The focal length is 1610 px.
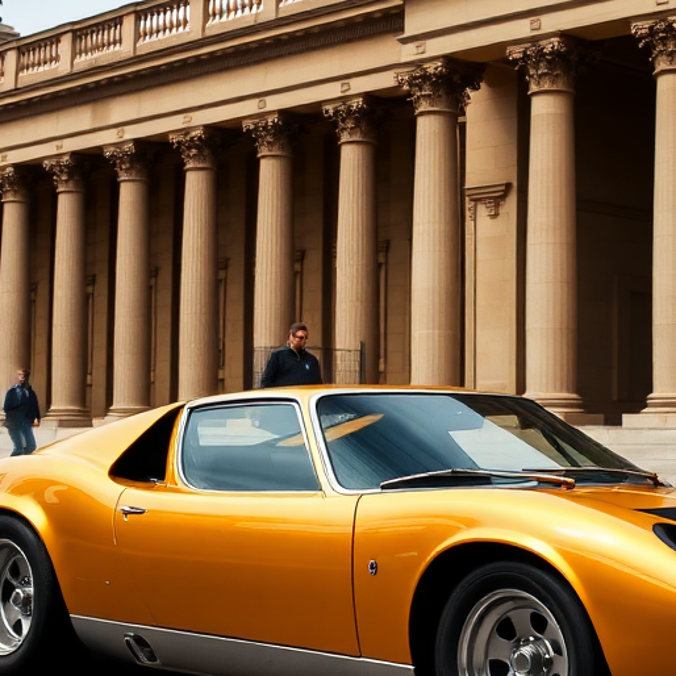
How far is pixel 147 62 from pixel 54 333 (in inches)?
292

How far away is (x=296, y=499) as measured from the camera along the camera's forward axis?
6.91 metres

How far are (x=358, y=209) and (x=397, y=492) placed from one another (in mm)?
27222

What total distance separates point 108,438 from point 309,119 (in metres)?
29.2

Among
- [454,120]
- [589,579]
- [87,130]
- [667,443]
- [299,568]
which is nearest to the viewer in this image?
[589,579]

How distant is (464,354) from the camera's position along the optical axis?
3203 centimetres

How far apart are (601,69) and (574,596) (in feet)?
90.7

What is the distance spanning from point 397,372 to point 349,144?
673cm

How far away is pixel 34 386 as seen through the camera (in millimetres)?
49302

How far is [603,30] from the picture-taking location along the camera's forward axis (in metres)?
28.0

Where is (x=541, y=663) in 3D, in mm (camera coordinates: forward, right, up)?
(5877, 746, -1198)

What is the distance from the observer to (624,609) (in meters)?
5.50

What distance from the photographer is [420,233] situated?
1194 inches

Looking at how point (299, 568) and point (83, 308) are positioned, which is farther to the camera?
point (83, 308)

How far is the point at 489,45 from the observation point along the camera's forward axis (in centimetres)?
2922

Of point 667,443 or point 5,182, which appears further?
point 5,182

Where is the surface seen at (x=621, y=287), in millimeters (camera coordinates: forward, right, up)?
(32598, 5775, 1037)

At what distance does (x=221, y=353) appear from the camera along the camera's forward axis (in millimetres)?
43370

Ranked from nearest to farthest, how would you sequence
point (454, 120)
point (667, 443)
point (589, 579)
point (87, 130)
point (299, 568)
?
point (589, 579)
point (299, 568)
point (667, 443)
point (454, 120)
point (87, 130)

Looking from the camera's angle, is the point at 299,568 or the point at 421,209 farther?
the point at 421,209

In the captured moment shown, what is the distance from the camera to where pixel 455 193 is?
3041 centimetres

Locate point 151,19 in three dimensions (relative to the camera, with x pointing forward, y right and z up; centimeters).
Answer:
(3968, -449, 773)

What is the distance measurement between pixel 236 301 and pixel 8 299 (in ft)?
19.7
